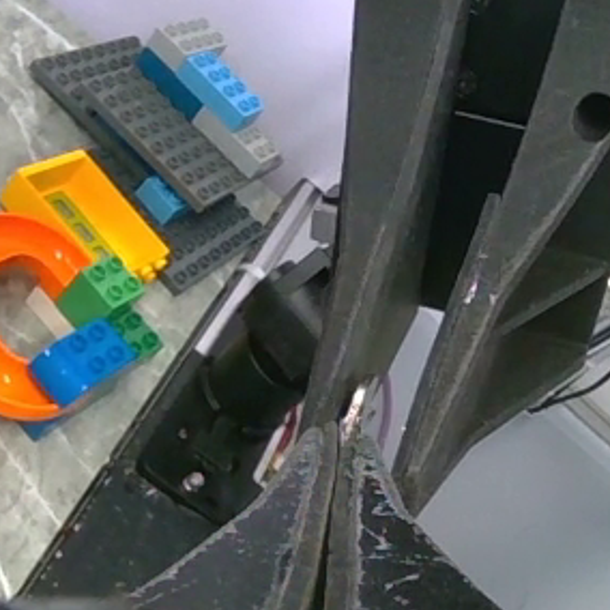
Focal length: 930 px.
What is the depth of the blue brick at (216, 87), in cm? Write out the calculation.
Real span ≈ 6.7 cm
Endpoints: (189, 60), (251, 122)
Span in pixels = sqrt((251 - 189)^2 + (122 - 60)^2) = 88 px
Distance from the camera = focal length * real span / span in pixels = 930 * 6.7 / 88 = 70.8 cm
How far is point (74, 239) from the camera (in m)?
0.599
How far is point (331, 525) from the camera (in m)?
0.103
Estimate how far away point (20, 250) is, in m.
0.566
